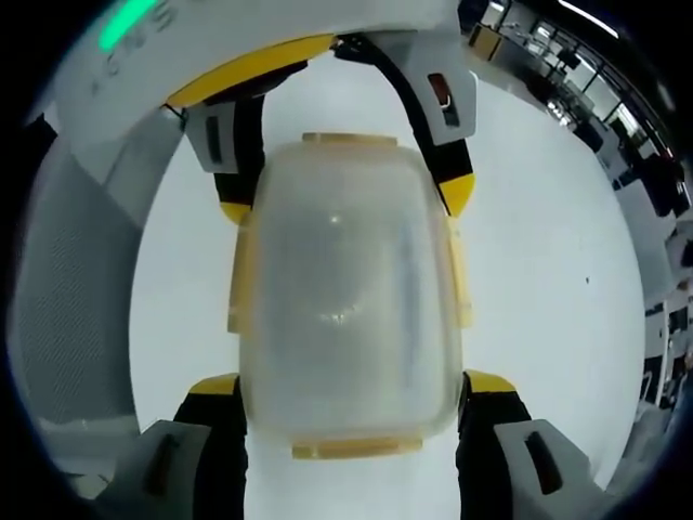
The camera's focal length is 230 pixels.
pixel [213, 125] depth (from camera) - 69 millimeters.
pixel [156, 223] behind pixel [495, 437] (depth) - 134 millimeters.
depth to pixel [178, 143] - 215 millimeters.
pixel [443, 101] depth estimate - 63 millimeters.
